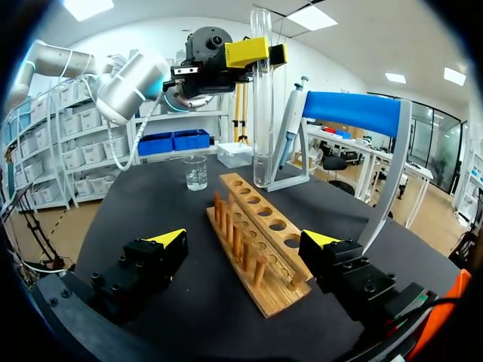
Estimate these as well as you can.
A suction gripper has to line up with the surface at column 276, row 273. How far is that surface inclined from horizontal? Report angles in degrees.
1°

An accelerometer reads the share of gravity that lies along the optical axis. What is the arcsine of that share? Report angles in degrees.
25°

